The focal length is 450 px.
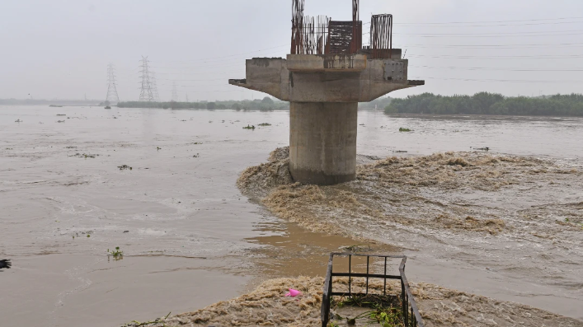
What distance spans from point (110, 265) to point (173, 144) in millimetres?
24698

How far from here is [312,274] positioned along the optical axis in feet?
26.6

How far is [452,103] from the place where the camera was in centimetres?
7892

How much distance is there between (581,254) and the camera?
9.12 meters

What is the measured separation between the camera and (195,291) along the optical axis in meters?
7.54

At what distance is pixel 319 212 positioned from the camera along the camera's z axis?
12742 mm

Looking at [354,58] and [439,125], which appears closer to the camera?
[354,58]

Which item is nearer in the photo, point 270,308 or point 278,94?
point 270,308

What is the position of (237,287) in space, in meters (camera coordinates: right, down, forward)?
(-0.93, 2.11, 7.70)

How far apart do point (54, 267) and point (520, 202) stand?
1255cm

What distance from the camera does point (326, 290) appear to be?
457cm

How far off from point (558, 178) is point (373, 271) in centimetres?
1237

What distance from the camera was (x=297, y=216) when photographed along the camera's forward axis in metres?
12.5

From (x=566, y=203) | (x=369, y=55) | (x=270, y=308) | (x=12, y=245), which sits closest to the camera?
(x=270, y=308)

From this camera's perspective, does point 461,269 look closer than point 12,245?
Yes

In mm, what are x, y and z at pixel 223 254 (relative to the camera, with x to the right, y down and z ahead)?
(-1434, 1920, 9462)

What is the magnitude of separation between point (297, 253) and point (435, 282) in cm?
292

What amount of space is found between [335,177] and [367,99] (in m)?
2.86

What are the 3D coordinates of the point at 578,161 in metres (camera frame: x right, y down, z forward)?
(14.13, -0.12, 21.88)

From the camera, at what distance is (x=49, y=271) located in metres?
8.58

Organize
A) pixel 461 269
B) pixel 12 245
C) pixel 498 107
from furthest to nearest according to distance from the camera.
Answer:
pixel 498 107, pixel 12 245, pixel 461 269

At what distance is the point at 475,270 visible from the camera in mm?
8360

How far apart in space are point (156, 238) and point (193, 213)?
8.02 feet
